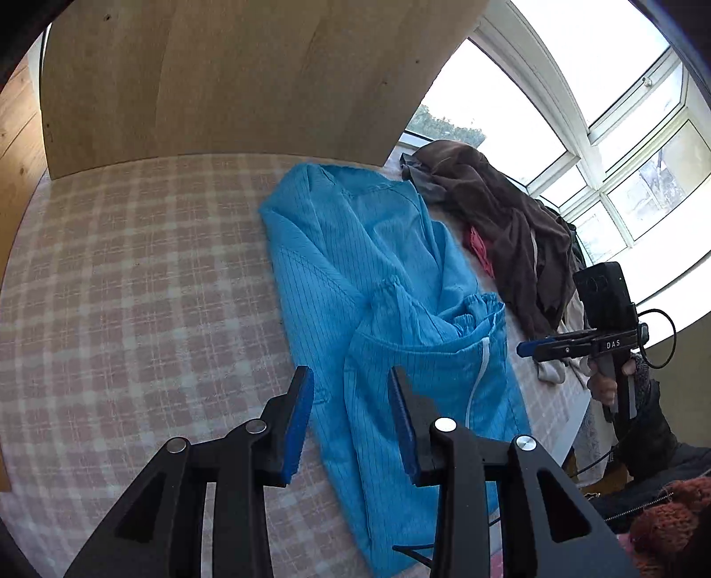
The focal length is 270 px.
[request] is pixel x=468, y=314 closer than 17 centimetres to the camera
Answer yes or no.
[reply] No.
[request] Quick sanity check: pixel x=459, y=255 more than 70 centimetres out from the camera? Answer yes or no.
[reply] No.
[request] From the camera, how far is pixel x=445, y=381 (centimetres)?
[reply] 23 centimetres.
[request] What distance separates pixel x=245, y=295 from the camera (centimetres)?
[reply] 24 centimetres.
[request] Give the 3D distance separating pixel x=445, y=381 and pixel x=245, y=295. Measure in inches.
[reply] 8 inches.
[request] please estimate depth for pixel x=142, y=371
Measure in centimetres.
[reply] 17 centimetres.
